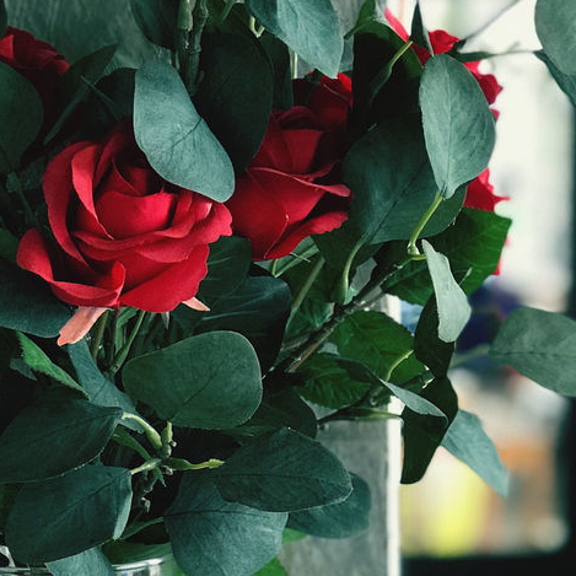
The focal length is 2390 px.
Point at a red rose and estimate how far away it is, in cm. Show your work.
Location: (119, 231)
Endpoints: (42, 190), (204, 272)
Size in the image = √((204 - 42)² + (272 - 190)²) = 182 px
Real size ≈ 6.6 cm
Depth = focal length × real size / size in the image = 2390 × 6.6 / 182 = 86.7 cm
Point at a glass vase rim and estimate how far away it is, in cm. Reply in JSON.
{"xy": [46, 570], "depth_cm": 96.3}
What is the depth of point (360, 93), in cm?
92.7
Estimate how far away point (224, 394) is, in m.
0.888
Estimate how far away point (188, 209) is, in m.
0.868
